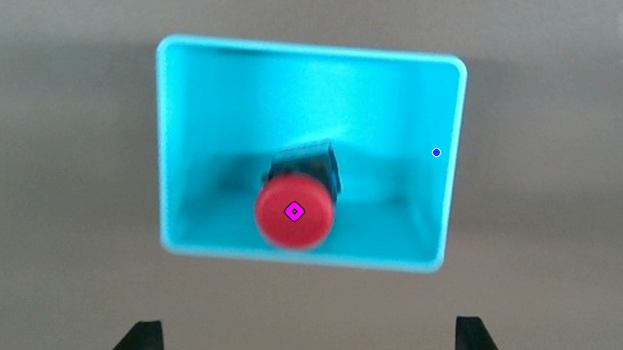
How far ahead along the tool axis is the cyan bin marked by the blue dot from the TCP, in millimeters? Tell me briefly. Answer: 100 millimetres along the approach axis.
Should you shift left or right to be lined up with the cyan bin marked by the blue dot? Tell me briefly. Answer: From what I can see, right.
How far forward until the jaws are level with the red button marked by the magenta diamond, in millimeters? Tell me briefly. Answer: 70 millimetres.
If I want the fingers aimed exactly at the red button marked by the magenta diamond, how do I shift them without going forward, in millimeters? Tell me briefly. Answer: Roughly 13 millimetres to the left and 24 millimetres up.
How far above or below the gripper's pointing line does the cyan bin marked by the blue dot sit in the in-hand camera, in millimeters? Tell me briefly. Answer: You need 49 millimetres up.
